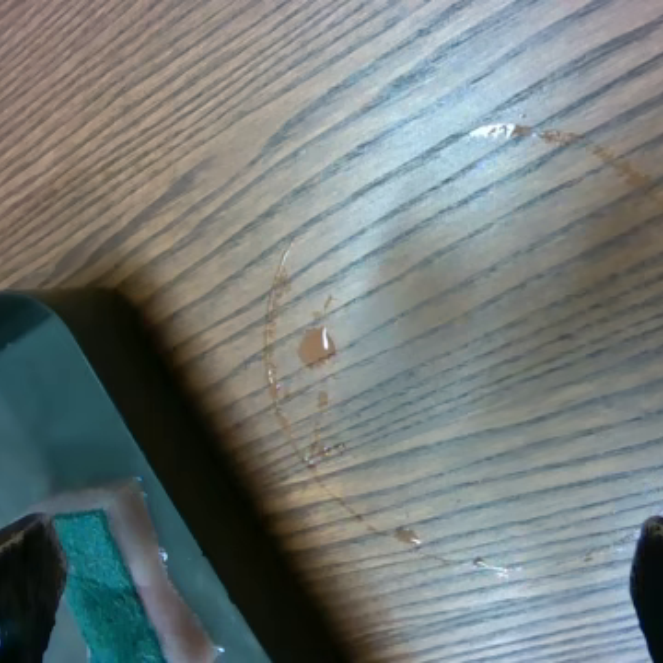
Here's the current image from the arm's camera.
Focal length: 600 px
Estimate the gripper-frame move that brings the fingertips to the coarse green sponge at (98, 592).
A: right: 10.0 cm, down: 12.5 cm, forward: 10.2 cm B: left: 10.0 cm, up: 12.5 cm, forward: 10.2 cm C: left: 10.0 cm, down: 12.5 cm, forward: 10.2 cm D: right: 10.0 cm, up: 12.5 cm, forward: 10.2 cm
C
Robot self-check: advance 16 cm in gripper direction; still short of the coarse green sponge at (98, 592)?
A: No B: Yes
A
